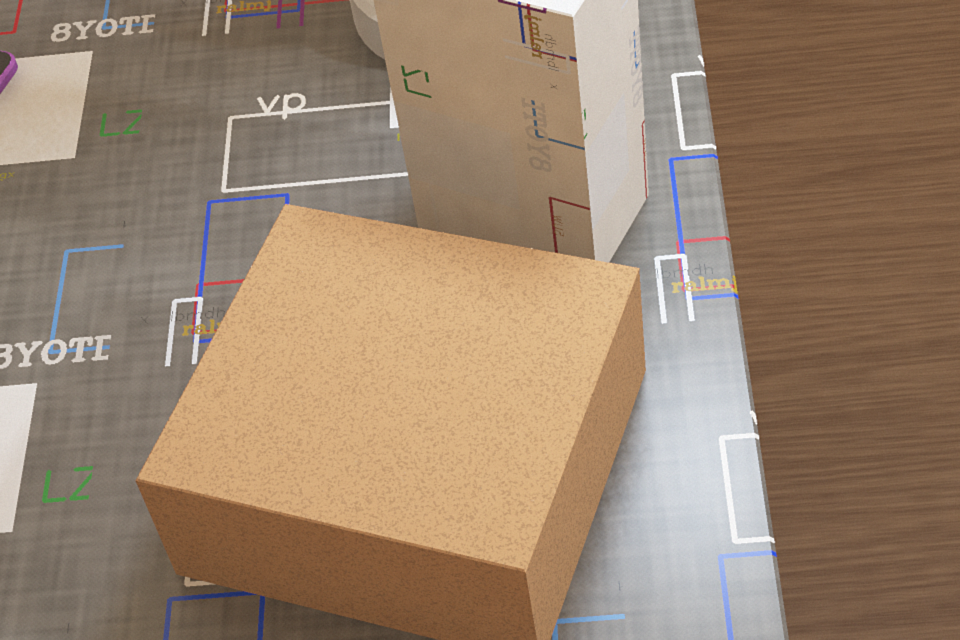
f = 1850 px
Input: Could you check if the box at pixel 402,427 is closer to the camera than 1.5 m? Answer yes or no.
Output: yes
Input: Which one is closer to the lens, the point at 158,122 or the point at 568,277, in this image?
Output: the point at 568,277
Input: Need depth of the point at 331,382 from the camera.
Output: 0.780 m
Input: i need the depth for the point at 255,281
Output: 0.822 m
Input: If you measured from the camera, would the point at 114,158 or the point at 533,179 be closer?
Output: the point at 533,179
